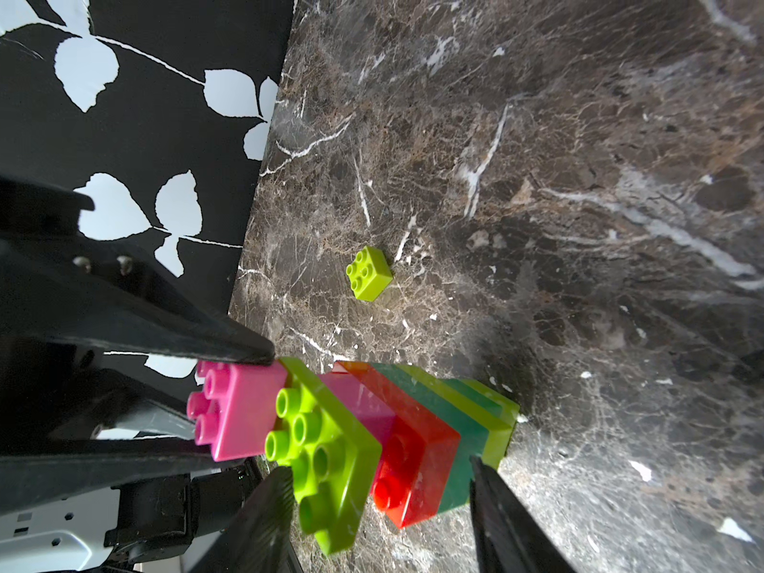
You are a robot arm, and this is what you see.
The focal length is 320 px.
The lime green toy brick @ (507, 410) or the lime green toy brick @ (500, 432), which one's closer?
the lime green toy brick @ (500, 432)
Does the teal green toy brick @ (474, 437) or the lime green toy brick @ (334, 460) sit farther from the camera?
The teal green toy brick, I'd say.
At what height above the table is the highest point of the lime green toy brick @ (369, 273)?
Its top is 2.3 centimetres up.
